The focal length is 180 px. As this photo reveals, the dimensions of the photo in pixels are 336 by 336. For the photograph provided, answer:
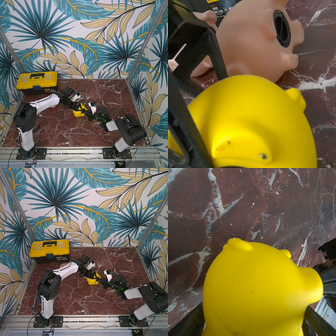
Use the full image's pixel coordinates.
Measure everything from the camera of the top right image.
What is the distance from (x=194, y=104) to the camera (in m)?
0.114

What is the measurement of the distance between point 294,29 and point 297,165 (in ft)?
0.657

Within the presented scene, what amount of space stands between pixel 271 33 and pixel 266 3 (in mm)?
40

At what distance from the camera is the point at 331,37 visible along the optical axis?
0.296 m

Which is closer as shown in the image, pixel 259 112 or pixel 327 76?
pixel 259 112

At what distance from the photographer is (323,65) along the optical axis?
0.260 meters

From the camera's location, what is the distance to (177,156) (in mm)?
87

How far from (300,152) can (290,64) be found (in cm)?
14.4

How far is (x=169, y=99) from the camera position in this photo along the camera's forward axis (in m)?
0.073

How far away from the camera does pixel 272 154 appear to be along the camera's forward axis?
3.26 inches

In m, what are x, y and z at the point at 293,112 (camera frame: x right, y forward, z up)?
(0.025, 0.112, -0.016)

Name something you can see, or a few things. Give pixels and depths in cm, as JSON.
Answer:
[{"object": "fitted plug", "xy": [281, 28], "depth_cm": 24.4}]

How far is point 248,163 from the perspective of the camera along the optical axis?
3.45 inches

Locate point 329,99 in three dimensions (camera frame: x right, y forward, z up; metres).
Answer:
(0.086, 0.218, -0.018)

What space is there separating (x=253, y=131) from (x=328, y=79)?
18.4 centimetres

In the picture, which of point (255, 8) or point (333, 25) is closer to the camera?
point (255, 8)

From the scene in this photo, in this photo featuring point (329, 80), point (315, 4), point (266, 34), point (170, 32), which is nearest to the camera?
point (170, 32)

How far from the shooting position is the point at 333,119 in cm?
19.8
